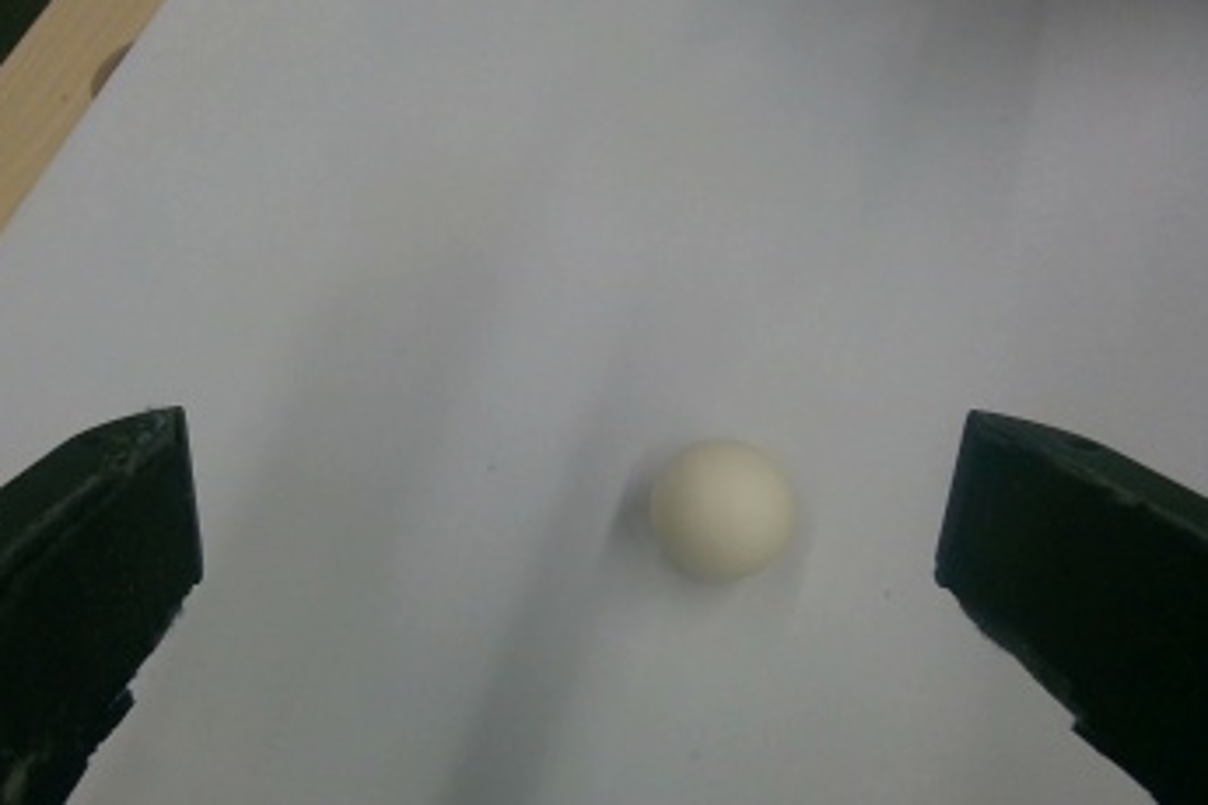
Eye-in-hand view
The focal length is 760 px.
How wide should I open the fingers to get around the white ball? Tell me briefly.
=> My estimate is 1.5 inches.
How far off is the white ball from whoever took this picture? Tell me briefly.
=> Approximately 8.1 inches.
